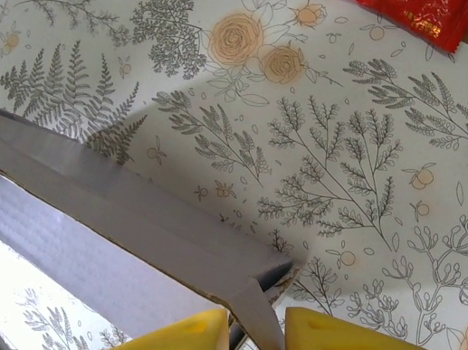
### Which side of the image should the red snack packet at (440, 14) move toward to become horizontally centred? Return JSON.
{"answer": "left"}

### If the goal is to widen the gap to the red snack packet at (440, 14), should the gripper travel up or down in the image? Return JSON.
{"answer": "down"}

